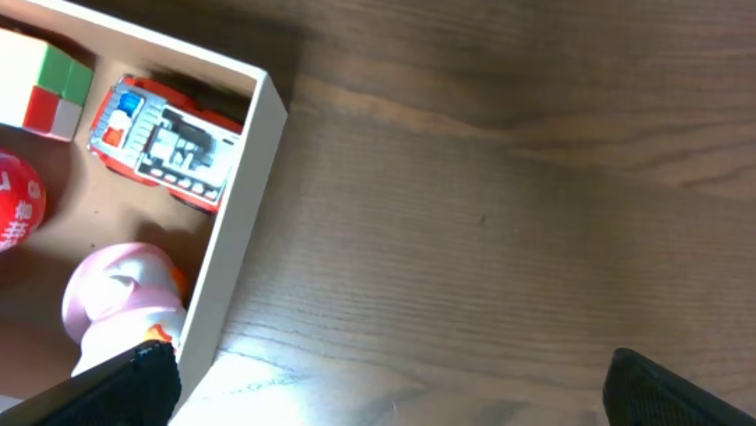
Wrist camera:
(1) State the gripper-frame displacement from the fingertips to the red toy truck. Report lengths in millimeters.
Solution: 113 millimeters to the left, 10 millimeters up, 151 millimeters forward
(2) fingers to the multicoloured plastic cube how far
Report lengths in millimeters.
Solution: 271 millimeters
